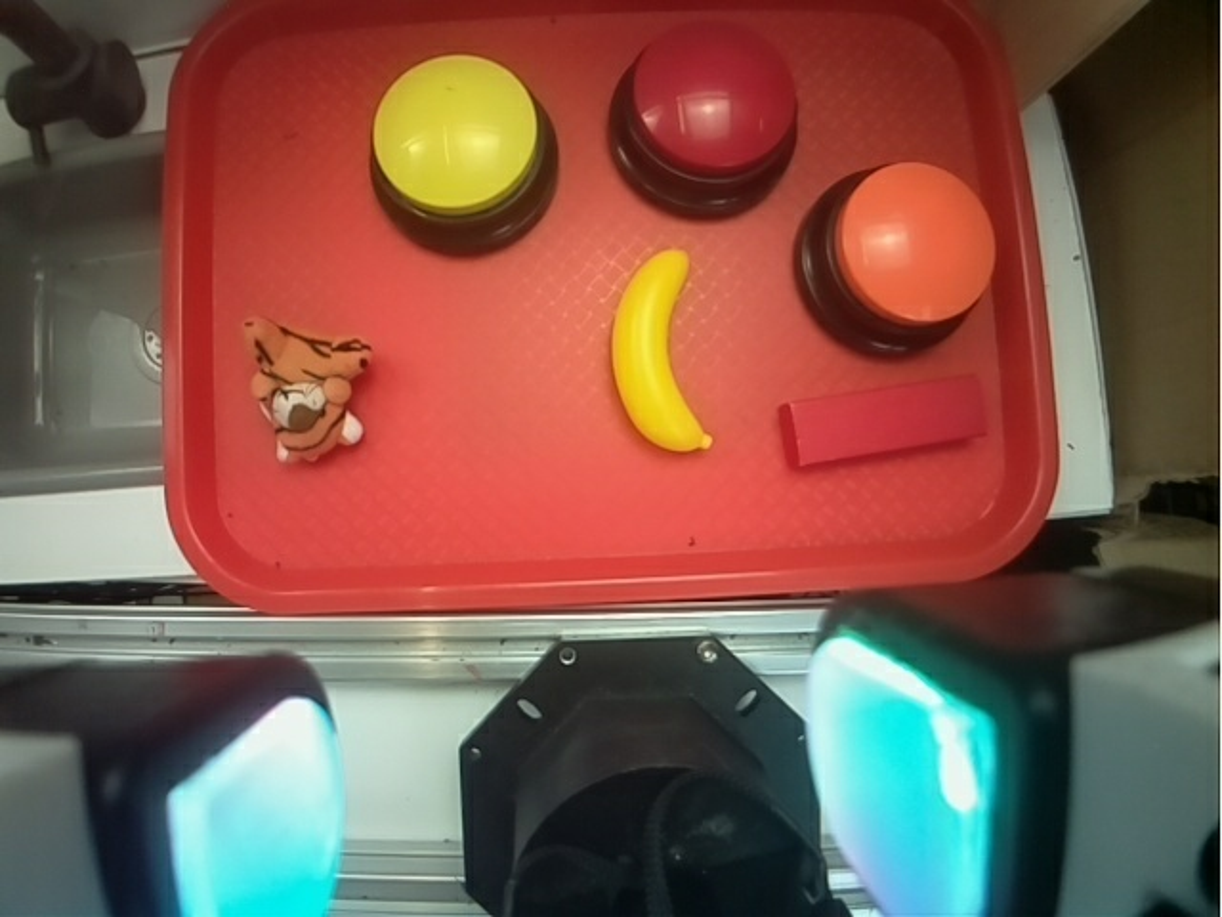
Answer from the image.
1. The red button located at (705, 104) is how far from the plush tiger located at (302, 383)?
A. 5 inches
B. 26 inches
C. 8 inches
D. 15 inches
C. 8 inches
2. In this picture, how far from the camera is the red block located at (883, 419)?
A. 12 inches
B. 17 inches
A. 12 inches
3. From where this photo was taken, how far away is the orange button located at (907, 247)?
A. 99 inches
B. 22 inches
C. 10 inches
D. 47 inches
C. 10 inches
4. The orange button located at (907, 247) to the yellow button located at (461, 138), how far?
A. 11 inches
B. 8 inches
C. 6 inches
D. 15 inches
B. 8 inches
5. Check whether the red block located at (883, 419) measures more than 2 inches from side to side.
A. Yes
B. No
B. No
